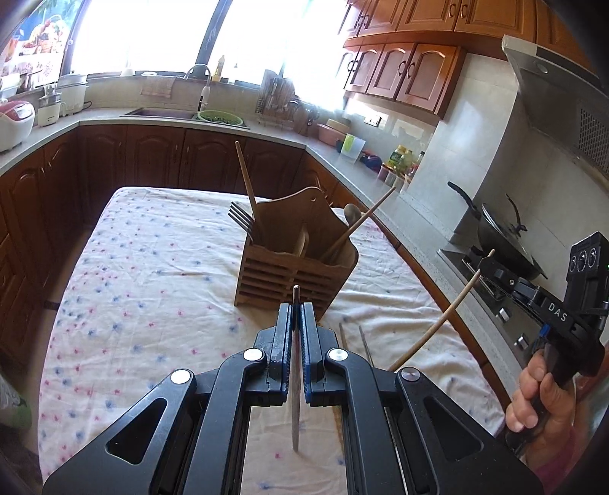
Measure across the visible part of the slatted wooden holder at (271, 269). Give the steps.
Real size ≈ 14.5 cm
Opposite edges: (246, 241), (357, 260)
Apparent size = √((357 − 246)² + (260 − 241)²) = 113 px
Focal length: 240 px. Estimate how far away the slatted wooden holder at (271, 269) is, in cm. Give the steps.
Distance = focal length × real size ÷ apparent size = 240 × 14.5 ÷ 113 = 30.8 cm
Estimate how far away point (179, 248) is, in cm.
39.7
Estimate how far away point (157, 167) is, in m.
1.133
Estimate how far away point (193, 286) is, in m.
0.341
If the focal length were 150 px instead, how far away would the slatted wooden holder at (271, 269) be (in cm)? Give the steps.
Distance = focal length × real size ÷ apparent size = 150 × 14.5 ÷ 113 = 19.2 cm
